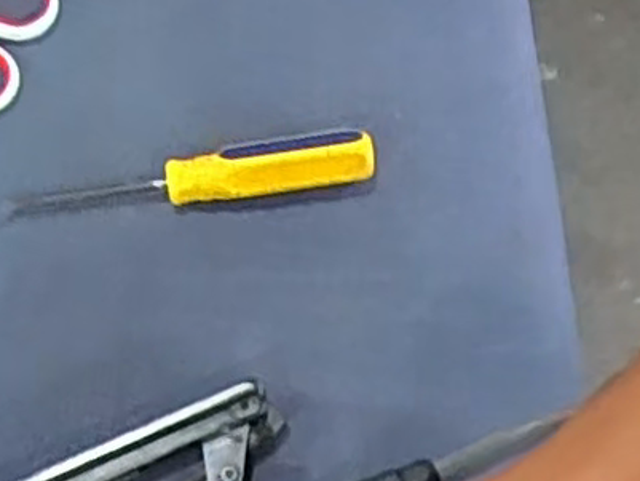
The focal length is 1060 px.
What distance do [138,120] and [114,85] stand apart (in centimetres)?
2.6

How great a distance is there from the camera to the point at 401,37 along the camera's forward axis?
643mm

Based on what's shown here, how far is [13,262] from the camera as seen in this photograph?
555 millimetres

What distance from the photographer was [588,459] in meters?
0.341

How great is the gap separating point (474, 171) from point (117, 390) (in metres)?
0.234

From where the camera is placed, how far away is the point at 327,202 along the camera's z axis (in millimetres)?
587

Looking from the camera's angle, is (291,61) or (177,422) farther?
(291,61)

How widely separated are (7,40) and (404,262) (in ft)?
0.854

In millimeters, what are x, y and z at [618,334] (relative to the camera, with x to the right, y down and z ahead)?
(368, 116, 1346)

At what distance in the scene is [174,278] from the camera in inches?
22.30

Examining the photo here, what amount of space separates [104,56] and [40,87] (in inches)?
1.58

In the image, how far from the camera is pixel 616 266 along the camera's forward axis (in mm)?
1385

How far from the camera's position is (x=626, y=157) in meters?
1.441

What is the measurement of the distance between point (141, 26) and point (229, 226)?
13.0 cm

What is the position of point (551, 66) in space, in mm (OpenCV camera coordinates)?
(312, -236, 1449)

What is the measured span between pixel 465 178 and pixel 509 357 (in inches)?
4.05

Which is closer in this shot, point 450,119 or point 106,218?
point 106,218

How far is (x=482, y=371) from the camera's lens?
0.580 m

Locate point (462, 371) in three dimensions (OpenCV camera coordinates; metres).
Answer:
(0.076, 0.070, 0.579)

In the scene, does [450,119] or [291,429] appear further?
[450,119]

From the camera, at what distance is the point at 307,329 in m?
0.569
